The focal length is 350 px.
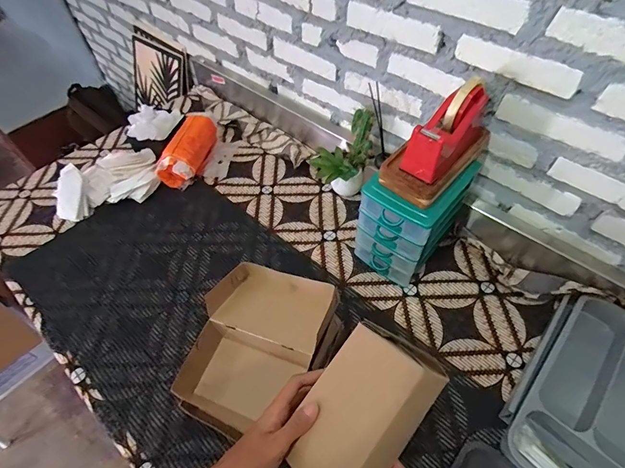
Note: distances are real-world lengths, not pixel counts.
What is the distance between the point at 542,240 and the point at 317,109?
0.59 meters

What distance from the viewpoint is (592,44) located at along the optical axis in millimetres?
457

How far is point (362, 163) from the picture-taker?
0.79 m

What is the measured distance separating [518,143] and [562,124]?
71mm

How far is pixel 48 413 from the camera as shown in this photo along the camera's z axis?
1.31 m

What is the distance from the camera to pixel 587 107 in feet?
1.64

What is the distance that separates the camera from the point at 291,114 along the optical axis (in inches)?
39.16

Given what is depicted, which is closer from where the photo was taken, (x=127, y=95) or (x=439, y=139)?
(x=439, y=139)

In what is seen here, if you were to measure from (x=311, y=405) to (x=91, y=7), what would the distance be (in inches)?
65.63

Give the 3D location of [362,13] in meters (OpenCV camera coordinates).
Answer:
(0.091, -0.403, 0.642)

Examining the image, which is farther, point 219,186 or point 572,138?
point 219,186

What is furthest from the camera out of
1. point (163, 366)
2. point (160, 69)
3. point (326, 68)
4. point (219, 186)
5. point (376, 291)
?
point (160, 69)

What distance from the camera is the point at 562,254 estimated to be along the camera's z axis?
2.251ft

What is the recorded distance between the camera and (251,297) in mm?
593

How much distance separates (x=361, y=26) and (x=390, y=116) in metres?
0.18

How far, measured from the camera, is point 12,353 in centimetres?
87.7

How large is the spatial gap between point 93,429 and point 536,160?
5.202ft

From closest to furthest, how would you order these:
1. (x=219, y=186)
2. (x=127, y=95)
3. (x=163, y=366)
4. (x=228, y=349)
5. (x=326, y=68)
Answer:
(x=228, y=349) < (x=163, y=366) < (x=326, y=68) < (x=219, y=186) < (x=127, y=95)

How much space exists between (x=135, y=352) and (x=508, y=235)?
0.76 m

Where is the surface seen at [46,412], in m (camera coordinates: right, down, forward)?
(-0.994, 0.667, 1.318)

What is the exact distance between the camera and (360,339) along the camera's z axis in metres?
0.40

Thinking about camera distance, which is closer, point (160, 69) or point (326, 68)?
point (326, 68)

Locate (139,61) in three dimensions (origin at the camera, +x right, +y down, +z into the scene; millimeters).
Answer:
(-607, -607, 1235)
